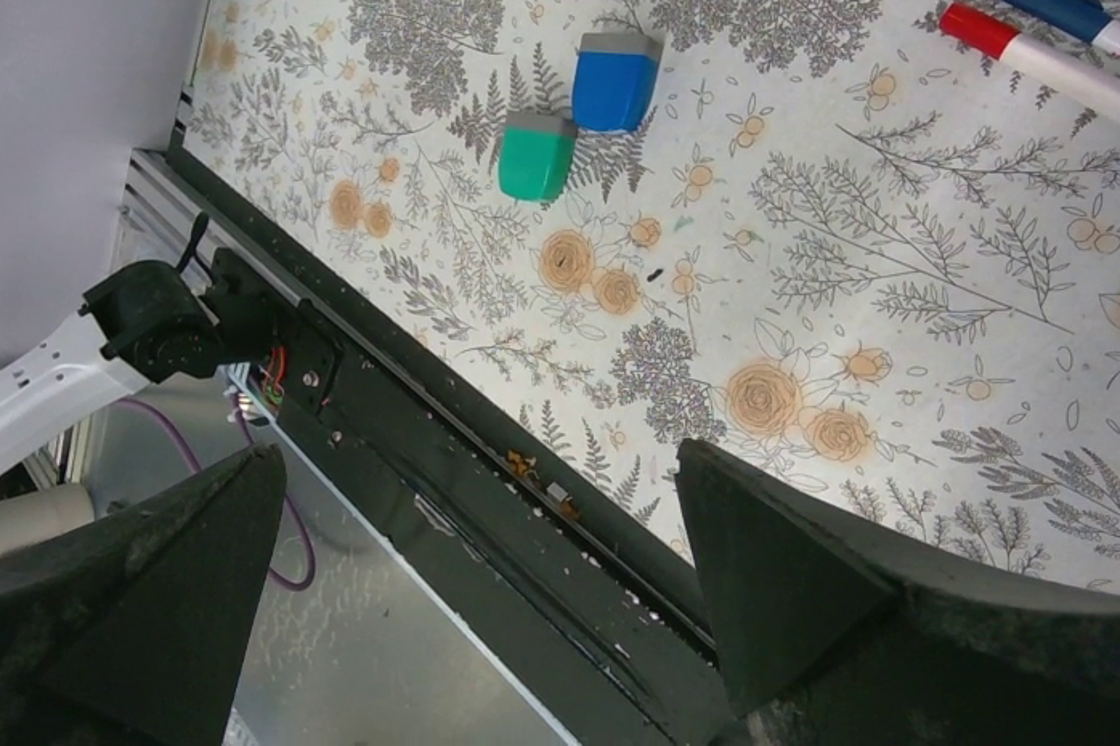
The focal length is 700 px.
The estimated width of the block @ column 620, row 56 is 5 cm.
